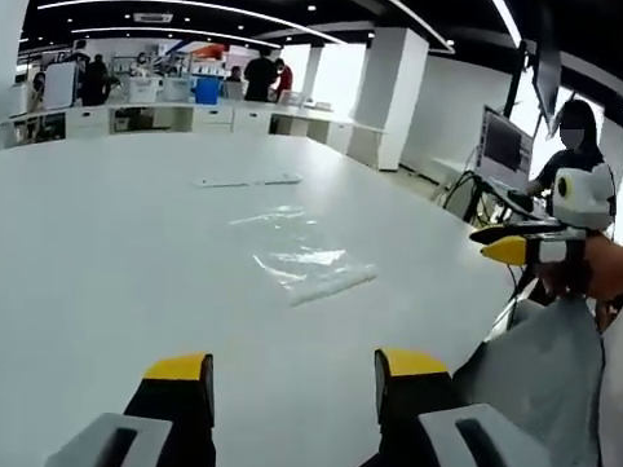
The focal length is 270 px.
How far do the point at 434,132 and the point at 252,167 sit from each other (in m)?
4.674

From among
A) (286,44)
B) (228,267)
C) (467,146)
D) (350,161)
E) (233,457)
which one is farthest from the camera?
(286,44)

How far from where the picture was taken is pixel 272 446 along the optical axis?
17.0cm

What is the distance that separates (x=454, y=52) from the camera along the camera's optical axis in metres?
3.623

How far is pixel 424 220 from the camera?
2.309 feet

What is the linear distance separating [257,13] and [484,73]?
434.2 centimetres

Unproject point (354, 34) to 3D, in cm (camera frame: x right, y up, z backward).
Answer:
(97.8, 410.9, -453.2)

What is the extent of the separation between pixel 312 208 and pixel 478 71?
491.2 centimetres

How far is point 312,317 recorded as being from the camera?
0.317 metres

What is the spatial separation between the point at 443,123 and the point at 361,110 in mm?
1539

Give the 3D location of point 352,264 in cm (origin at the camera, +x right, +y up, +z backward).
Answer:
(6.6, -5.0, -43.8)

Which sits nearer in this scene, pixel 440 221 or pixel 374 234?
pixel 374 234

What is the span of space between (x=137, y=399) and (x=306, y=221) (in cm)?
47.7

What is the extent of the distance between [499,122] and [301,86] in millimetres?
6073

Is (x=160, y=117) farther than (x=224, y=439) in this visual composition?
Yes

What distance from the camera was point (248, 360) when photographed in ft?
0.798

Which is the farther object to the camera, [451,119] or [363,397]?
[451,119]

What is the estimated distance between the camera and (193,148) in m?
0.810

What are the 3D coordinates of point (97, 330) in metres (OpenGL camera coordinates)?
(-0.219, -0.103, -0.206)

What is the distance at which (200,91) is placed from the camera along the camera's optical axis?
2.137m

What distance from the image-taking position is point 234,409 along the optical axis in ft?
0.634

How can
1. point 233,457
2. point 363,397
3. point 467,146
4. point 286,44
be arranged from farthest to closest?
point 286,44, point 467,146, point 363,397, point 233,457

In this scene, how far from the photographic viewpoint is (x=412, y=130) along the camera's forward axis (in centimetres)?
470.6
